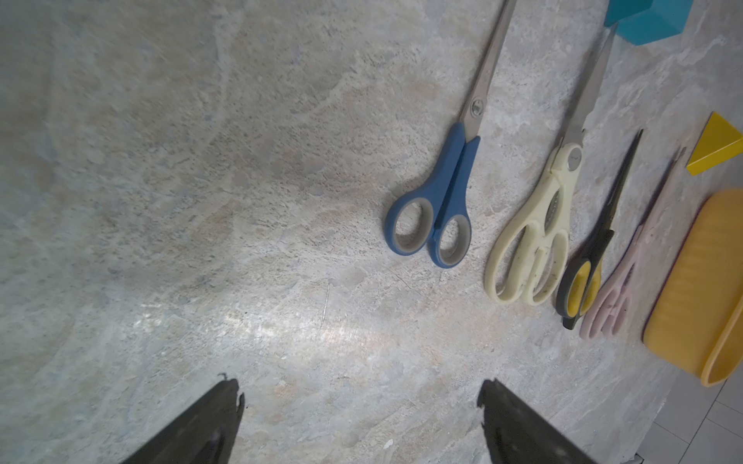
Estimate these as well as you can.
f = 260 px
**Question:** What's the spacing between the jaw tips and the teal block?
**Answer:** 27.6 cm

**Question:** What's the spacing between the jaw tips and the dark blue scissors?
**Answer:** 10.6 cm

**Question:** What's the spacing between the jaw tips and the broad bright blade @ (589, 95)?
**Answer:** 24.0 cm

